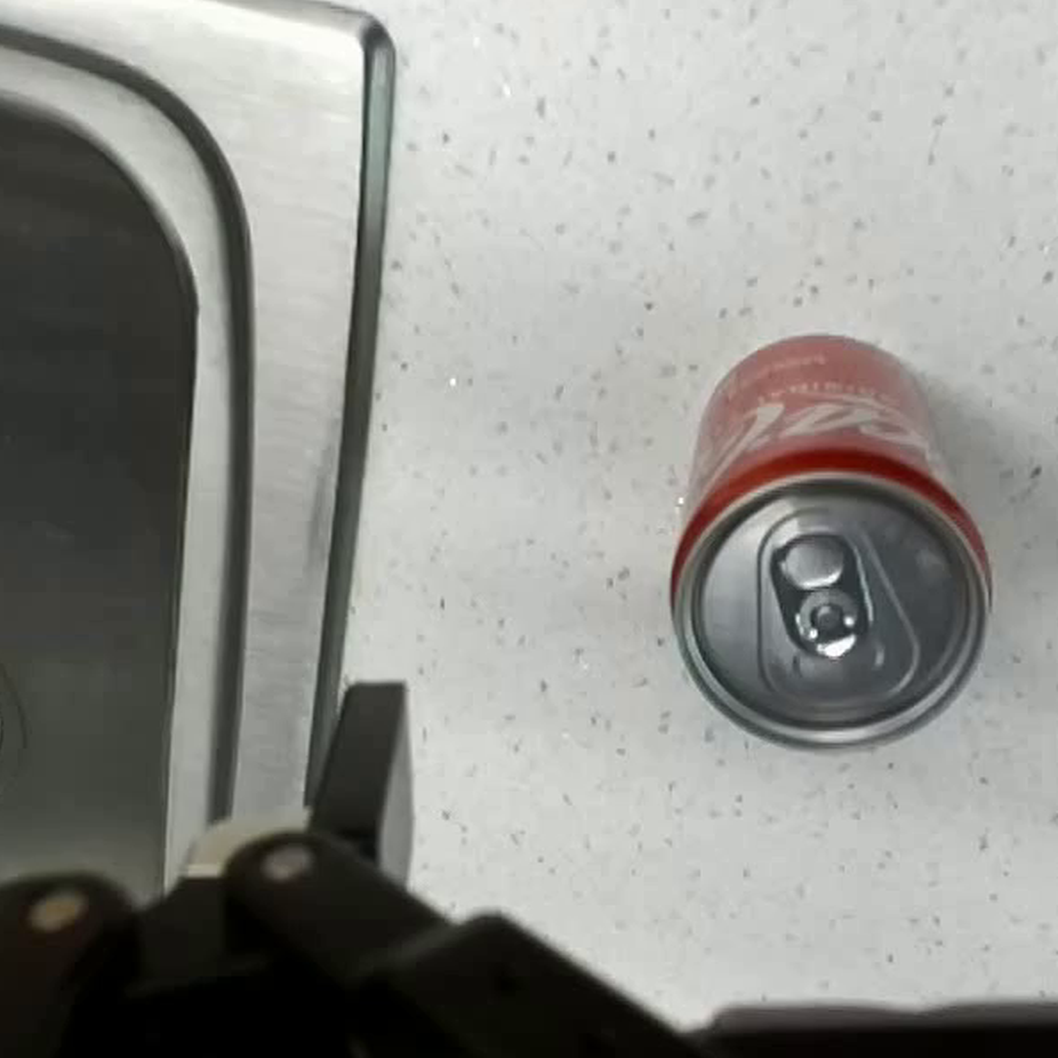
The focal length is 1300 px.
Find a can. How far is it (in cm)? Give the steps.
Location: (829, 585)
Edge pixels: (680, 541), (980, 541)
Apparent size = 980 - 680 = 300 px
True size: about 5.0 cm
Distance = focal length * true size / apparent size = 1300 * 5.0 / 300 = 21.7 cm
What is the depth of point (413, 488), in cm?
34.7
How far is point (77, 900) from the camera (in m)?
0.11
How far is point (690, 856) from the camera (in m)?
0.38
